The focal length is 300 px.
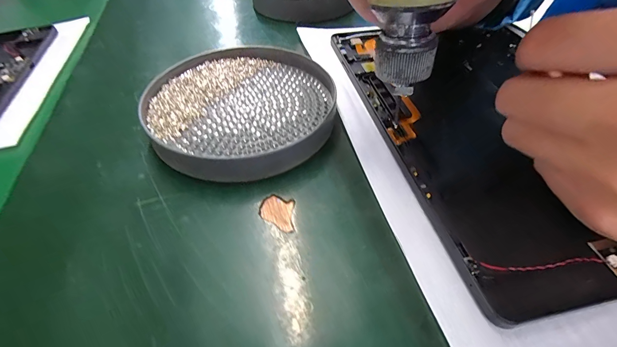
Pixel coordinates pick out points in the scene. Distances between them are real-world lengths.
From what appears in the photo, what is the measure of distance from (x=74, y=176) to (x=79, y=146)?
2.7cm

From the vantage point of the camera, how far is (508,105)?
0.137 m

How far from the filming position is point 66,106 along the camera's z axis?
0.202 metres

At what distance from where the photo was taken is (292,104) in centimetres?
19.2

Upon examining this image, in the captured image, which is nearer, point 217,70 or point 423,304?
point 423,304

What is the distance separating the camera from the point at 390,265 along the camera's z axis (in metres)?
0.128

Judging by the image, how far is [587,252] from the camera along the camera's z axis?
128 millimetres

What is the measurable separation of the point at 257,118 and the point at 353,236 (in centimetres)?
9.2

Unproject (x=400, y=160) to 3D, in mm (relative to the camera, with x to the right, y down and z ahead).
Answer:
(53, -8, 174)

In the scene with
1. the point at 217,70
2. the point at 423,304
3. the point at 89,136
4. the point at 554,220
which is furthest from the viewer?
the point at 217,70

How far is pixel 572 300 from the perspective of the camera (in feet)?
0.384

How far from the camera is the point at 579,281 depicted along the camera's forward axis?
121 millimetres

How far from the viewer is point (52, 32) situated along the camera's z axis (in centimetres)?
29.8

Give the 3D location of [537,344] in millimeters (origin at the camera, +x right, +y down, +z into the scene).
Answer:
(82, 61, 108)

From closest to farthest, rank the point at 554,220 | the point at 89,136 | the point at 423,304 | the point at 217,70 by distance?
the point at 423,304, the point at 554,220, the point at 89,136, the point at 217,70

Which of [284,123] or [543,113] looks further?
[284,123]

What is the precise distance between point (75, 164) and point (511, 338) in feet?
0.714

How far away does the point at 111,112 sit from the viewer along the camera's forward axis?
19.9 centimetres

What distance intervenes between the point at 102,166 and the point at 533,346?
21.2 centimetres

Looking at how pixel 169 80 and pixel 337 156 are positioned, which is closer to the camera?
pixel 337 156

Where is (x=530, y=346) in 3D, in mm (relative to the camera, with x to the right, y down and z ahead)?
(79, 62, 107)

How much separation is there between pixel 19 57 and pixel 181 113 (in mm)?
203

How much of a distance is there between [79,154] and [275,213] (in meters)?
0.120
